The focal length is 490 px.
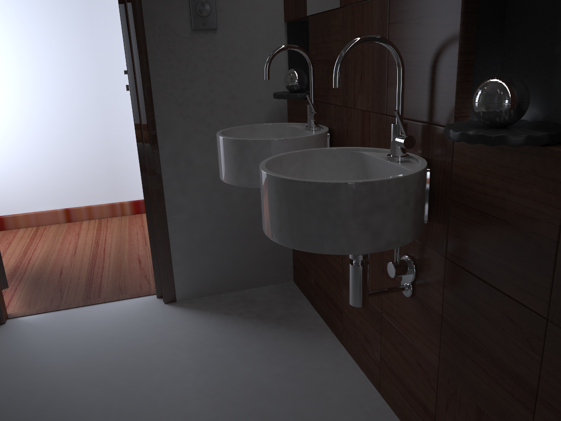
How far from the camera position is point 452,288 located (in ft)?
3.90

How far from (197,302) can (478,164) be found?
1663 millimetres

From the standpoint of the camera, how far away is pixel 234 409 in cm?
164

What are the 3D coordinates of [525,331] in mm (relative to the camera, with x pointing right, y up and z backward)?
(489, -242, -968)

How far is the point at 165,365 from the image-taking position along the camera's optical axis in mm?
1887

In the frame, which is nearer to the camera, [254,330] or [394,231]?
[394,231]

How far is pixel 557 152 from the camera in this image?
84 cm

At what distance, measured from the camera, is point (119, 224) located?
3.56 metres

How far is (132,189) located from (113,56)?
976 mm

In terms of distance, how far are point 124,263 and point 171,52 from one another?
1.34m

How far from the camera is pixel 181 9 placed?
2.03 meters

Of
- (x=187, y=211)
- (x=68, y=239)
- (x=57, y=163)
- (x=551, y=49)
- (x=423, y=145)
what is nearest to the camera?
(x=551, y=49)

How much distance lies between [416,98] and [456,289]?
1.59ft

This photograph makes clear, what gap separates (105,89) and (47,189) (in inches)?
33.4

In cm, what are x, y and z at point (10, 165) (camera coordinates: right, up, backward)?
(-191, 32, -344)

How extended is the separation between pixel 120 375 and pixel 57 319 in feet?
2.03

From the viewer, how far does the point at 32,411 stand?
1.67 m

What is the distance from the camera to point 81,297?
8.09 ft

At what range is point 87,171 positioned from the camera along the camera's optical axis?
3602 millimetres

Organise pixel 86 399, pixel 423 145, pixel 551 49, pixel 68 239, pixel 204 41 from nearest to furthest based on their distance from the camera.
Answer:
pixel 551 49 → pixel 423 145 → pixel 86 399 → pixel 204 41 → pixel 68 239

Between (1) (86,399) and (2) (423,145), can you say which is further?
(1) (86,399)

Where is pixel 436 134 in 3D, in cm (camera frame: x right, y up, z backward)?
(38, 18, -117)

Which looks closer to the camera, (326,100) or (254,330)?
(326,100)
